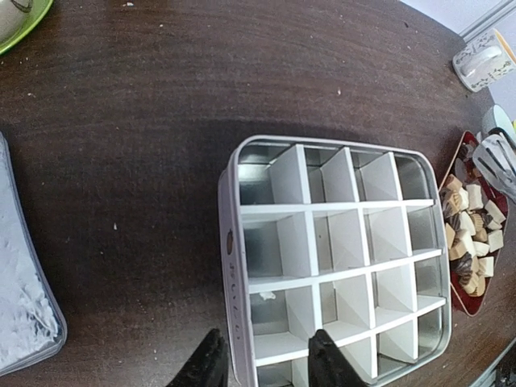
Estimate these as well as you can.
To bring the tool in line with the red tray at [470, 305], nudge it right.
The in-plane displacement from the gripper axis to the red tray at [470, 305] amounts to 26.4 cm right and 14.6 cm down.
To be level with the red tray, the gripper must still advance 12.6 cm.
